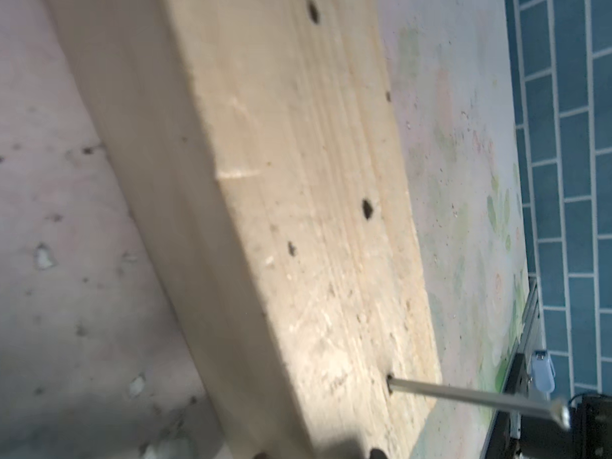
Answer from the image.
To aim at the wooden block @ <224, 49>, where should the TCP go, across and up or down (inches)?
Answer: left 0.7; up 3.7
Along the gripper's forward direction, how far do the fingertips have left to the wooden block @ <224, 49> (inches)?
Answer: 0.5
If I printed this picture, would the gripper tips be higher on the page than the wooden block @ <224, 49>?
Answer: no
